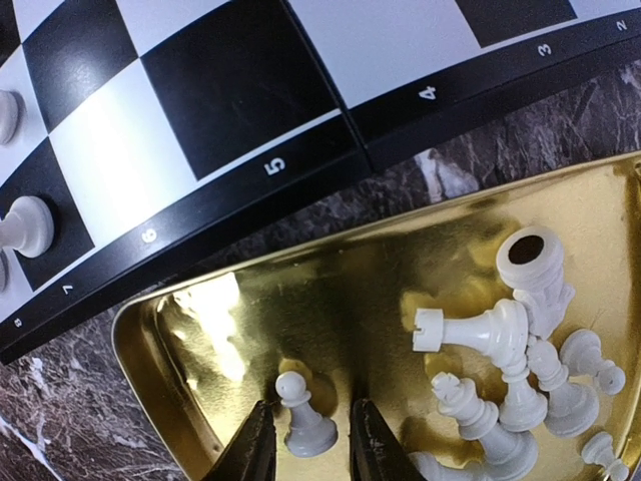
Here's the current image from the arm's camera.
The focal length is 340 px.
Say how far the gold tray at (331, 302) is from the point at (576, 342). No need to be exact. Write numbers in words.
three inches
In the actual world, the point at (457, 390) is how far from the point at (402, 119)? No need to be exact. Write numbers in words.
three inches
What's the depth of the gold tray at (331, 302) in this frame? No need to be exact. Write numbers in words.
three inches
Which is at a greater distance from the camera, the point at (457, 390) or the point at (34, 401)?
the point at (34, 401)
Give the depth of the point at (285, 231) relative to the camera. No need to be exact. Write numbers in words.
three inches
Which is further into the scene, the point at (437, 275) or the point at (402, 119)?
the point at (437, 275)
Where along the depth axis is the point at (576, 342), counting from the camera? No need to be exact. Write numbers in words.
three inches
